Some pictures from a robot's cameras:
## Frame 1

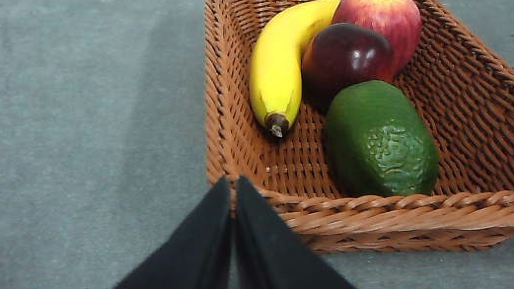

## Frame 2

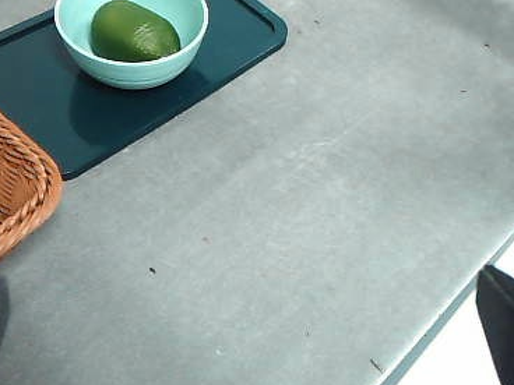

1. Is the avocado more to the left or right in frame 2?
left
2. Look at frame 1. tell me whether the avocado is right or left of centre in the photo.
right
